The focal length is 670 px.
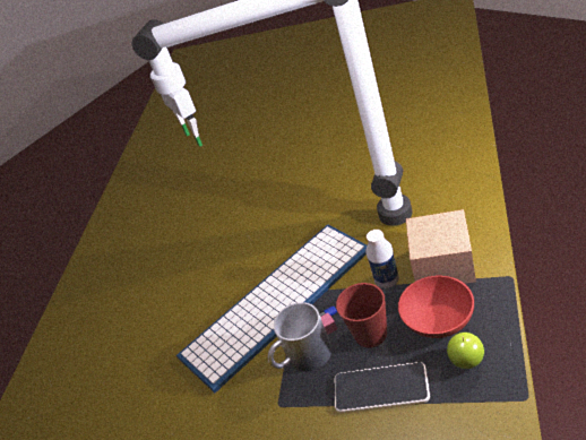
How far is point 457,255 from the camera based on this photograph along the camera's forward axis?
123.2 centimetres

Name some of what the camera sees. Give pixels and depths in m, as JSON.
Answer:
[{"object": "bottle", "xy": [381, 260], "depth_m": 1.277}, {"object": "box", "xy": [440, 247], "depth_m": 1.249}, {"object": "cup", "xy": [363, 307], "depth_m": 1.255}, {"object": "phone", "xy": [381, 387], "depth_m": 1.159}]

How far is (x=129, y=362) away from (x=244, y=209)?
18.19 inches

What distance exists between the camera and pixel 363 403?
1.15 meters

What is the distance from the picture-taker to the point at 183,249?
158.7 cm

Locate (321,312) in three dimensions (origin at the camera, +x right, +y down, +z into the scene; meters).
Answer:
(0.056, 0.181, 1.316)

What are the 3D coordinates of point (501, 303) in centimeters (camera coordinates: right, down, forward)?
(38.0, 15.2, 122.6)

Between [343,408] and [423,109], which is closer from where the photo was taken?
[343,408]

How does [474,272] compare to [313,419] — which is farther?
[474,272]

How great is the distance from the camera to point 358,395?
1160 millimetres

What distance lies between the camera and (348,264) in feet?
4.54

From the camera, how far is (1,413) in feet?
4.49

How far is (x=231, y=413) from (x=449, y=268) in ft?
1.58

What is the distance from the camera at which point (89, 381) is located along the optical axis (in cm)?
136.5

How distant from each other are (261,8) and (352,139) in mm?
602

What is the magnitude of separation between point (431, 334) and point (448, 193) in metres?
0.41

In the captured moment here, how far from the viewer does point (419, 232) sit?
129.2cm

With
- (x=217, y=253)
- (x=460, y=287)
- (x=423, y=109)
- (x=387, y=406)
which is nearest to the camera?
(x=387, y=406)
